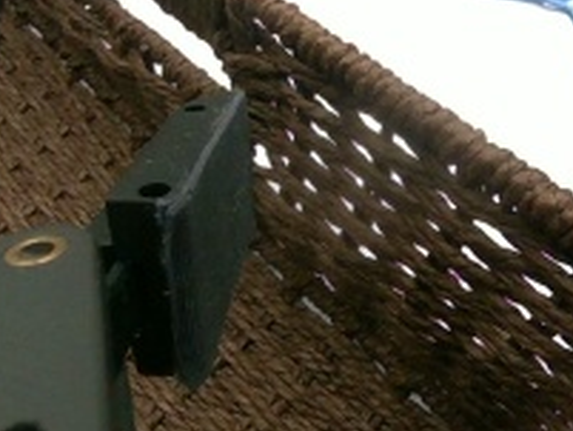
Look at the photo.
Measured from the camera, the farther of the point at column 66, row 295 and the basket wall at column 406, row 155 is the basket wall at column 406, row 155.
Between the point at column 528, row 381 and the point at column 463, row 412, the one lying at greater depth is the point at column 463, row 412.
From the lens, the point at column 483, row 104 is about twenty-nine centimetres away.
Comparing the point at column 246, row 389 and the point at column 44, row 312, the more distant object is the point at column 246, row 389.
The image puts the point at column 260, row 358 at a depth of twenty-two centimetres.
Measured in 3D, the distance from the point at column 66, row 295 to the basket wall at column 406, row 155 is nine centimetres.
Measured in 3D, the distance from the point at column 44, row 312 to the point at column 246, row 389 is fifteen centimetres.
